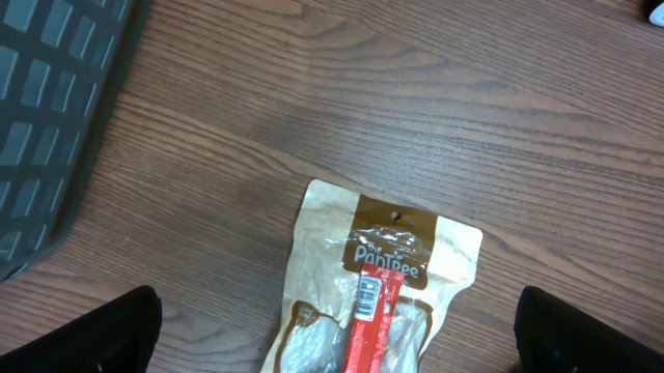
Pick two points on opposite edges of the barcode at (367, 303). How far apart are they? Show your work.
Real size ≈ 3.3 cm
Edges: (365, 320), (371, 277)
Size in pixels = √((371 − 365)² + (320 − 277)²) = 43 px
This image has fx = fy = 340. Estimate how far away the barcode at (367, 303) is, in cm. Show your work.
Depth = focal length × real size / size in pixels = 340 × 3.3 / 43 = 26.1 cm
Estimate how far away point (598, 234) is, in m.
0.290
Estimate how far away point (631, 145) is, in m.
0.288
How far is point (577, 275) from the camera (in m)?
0.291
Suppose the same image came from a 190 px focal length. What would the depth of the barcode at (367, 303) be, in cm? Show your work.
Depth = focal length × real size / size in pixels = 190 × 3.3 / 43 = 14.6 cm
